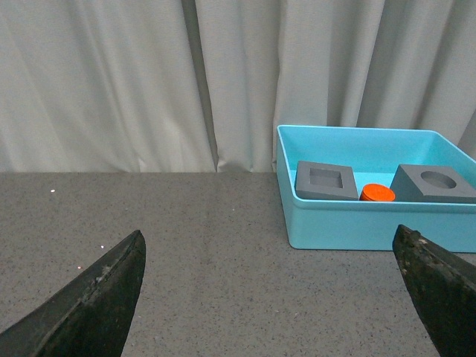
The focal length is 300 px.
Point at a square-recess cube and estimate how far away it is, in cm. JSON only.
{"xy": [320, 181], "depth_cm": 47.2}
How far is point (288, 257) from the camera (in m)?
0.437
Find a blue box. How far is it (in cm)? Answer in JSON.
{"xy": [317, 223], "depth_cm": 41.1}
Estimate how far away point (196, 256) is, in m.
0.436
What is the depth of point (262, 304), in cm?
37.2
